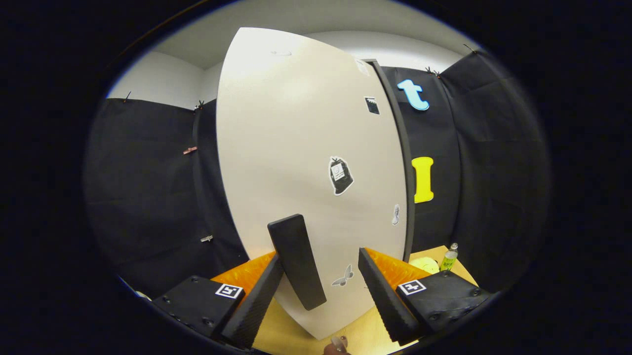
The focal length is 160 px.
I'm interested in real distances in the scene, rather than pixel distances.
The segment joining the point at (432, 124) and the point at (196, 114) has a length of 1.683 m.
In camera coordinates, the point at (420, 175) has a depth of 0.803 m.
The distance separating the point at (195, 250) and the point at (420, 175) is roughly 1.524 m.
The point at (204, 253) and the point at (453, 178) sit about 1.738 m from each other.
